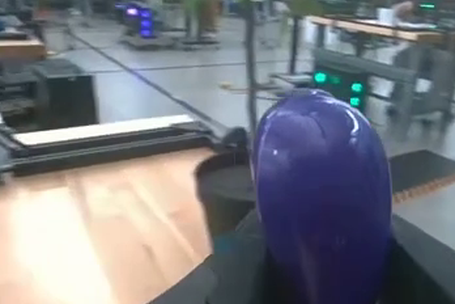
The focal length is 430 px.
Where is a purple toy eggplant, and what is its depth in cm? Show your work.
Position in the image: (319, 160)
Edges: (268, 247), (390, 230)
Apparent size = √((390 − 268)² + (247 − 230)²) = 123 px
Real size ≈ 2.4 cm
Depth = focal length × real size ÷ apparent size = 430 × 2.4 ÷ 123 = 8.4 cm
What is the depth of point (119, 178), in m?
0.623
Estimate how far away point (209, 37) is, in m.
5.636
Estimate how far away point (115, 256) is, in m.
0.453
